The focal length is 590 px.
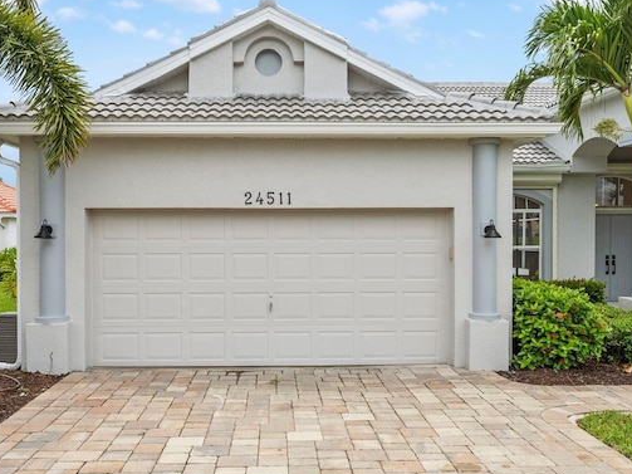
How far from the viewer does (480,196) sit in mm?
9329

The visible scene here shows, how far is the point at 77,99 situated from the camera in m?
7.95

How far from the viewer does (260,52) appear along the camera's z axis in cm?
1033

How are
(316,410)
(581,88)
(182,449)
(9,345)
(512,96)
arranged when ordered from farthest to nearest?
(512,96), (581,88), (9,345), (316,410), (182,449)

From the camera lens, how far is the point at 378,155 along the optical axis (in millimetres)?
9310

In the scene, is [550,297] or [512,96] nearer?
[550,297]

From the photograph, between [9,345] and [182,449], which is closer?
[182,449]

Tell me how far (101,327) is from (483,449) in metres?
6.04

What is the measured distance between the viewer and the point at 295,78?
10.4 meters

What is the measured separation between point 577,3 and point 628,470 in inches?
302

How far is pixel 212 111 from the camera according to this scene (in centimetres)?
885

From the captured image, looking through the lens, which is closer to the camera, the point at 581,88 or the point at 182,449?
the point at 182,449

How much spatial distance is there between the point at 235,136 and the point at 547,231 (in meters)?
9.83

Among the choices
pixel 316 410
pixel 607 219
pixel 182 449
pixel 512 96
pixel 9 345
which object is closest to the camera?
pixel 182 449

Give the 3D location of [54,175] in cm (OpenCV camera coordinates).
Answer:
(-391, -92, 867)

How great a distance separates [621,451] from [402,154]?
5100mm

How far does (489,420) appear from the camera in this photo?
6816 millimetres

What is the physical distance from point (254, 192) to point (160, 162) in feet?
4.98

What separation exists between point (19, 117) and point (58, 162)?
3.21 ft

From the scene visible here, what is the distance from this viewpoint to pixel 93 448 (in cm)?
571

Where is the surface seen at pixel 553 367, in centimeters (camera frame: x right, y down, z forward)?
(360, 199, 919)

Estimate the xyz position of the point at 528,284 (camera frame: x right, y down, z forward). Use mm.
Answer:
(3511, 794, 10022)

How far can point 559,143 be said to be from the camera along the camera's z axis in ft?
51.6
